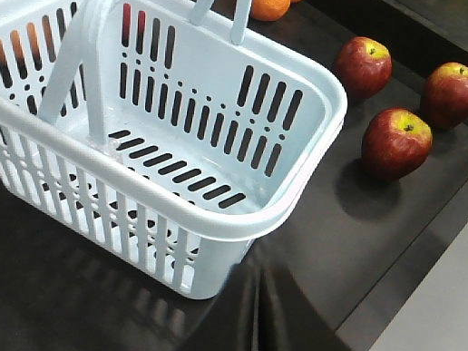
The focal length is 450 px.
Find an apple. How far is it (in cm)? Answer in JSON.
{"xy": [396, 142], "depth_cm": 47.0}
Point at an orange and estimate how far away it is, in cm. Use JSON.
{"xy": [271, 0], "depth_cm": 66.1}
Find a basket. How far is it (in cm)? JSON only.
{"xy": [160, 127], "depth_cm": 47.8}
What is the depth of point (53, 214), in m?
0.371
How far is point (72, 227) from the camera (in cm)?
37.4
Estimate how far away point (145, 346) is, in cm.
34.0
